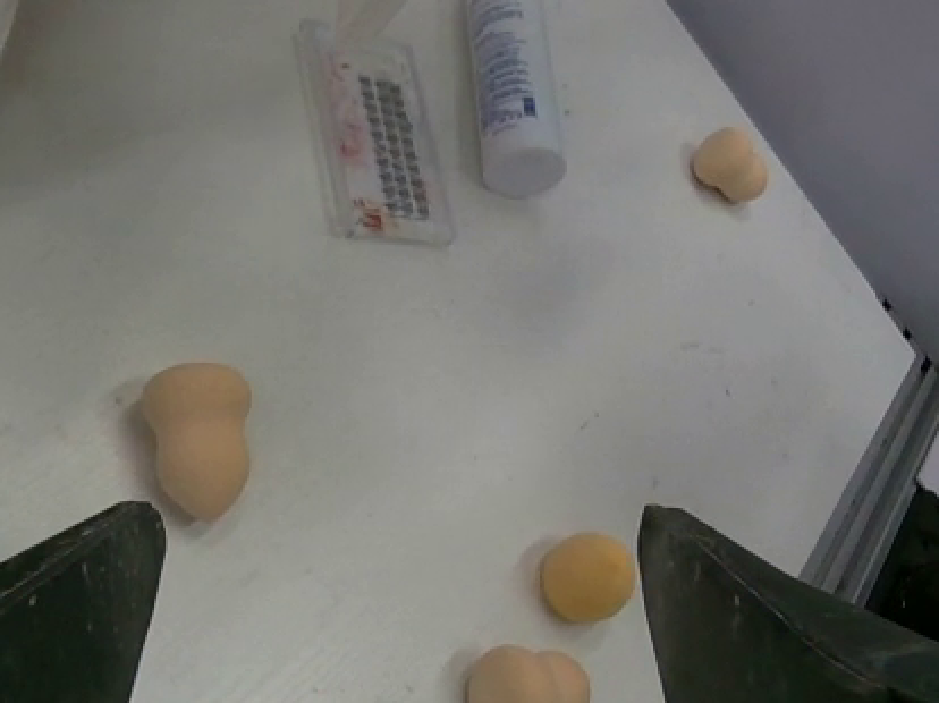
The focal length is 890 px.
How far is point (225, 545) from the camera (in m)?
0.335
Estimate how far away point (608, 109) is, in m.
0.571
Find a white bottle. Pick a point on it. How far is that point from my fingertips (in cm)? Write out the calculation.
Where the fingertips would meet: at (395, 526), depth ~ 14.9 cm
White bottle: at (522, 155), depth ~ 45.6 cm
Ahead = object depth - fingertip depth = 45.6 - 14.9 = 30.7 cm
Right of the fingertips ~ 5.4 cm
Down from the fingertips ~ -15.6 cm
Distance = sqrt(ahead**2 + right**2 + down**2) = sqrt(30.7**2 + 5.4**2 + (-15.6)**2) = 34.9 cm
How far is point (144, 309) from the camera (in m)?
0.349
